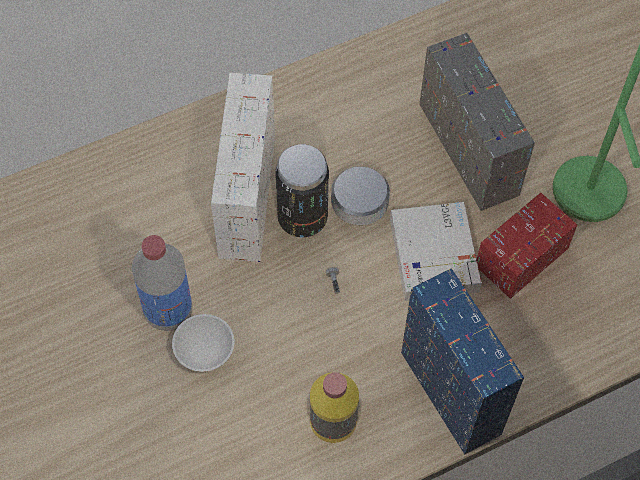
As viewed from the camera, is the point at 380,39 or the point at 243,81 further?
the point at 380,39

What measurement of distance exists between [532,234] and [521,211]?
0.04 m

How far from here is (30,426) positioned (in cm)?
171.1

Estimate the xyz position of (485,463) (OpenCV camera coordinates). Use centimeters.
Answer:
(30.4, 41.0, 234.0)

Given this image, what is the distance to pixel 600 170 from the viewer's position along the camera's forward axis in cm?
182.8

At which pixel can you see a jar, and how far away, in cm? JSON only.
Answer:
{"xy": [302, 190], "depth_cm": 173.3}

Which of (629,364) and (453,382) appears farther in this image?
(629,364)

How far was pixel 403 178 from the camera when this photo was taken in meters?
1.90

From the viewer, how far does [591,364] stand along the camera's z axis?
175.9 cm

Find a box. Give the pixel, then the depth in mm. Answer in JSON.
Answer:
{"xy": [459, 361], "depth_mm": 1537}

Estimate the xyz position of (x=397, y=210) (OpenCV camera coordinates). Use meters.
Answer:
(0.112, -0.043, 1.837)

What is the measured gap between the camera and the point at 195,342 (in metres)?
1.77

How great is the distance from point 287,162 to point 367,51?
0.35 metres

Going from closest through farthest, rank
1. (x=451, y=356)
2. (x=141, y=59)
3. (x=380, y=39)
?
(x=451, y=356)
(x=380, y=39)
(x=141, y=59)

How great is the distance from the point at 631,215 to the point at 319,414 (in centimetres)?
57.9

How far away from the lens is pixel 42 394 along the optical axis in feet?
5.68

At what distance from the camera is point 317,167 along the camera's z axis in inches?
68.19

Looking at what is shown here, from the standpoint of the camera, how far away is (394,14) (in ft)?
9.27

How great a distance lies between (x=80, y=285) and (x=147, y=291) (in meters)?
0.18
